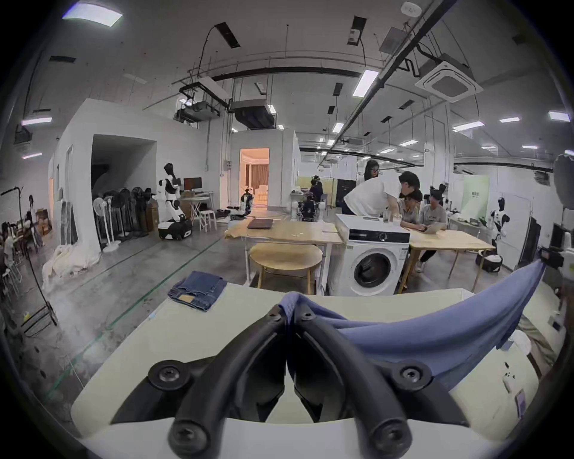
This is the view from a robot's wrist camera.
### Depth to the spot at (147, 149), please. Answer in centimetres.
about 316.8 cm

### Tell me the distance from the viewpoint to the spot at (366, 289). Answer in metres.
about 1.346 m

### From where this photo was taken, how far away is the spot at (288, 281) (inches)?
about 75.5 in

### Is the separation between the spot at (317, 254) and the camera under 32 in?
nope

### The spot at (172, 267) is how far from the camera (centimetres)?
about 200.2 cm

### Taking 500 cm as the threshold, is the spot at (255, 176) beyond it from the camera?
yep

